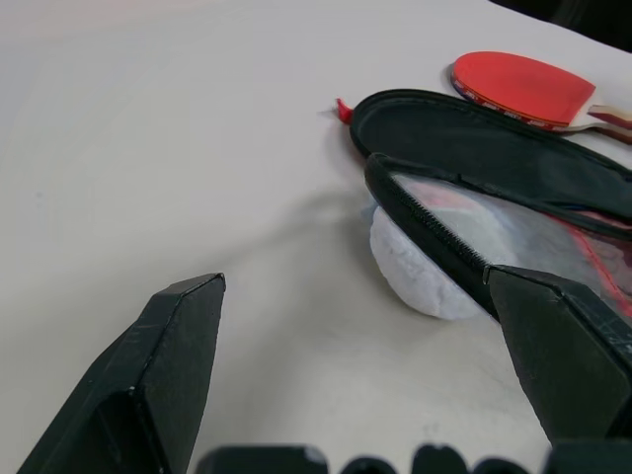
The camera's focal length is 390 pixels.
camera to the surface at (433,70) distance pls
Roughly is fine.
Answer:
16 inches
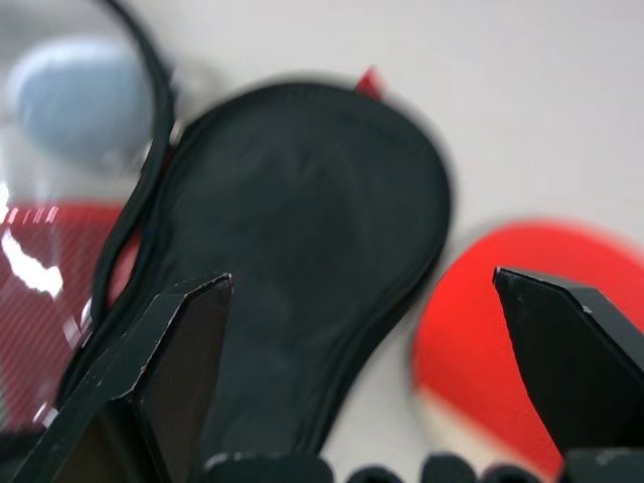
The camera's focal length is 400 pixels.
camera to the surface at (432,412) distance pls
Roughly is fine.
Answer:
8 inches
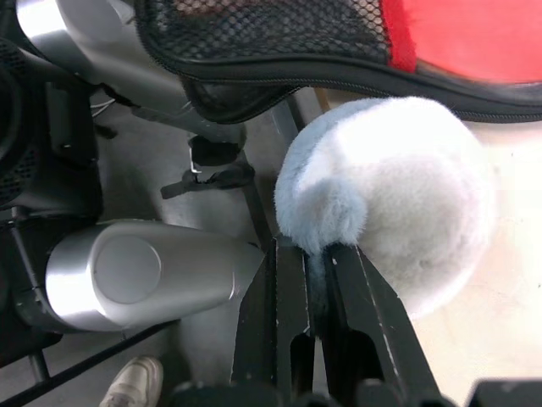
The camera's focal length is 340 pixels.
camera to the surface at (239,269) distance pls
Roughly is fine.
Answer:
16 inches
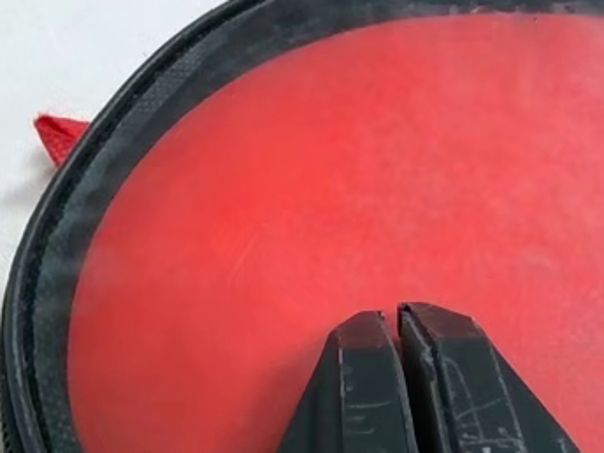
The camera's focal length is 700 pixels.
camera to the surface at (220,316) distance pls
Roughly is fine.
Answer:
4 inches
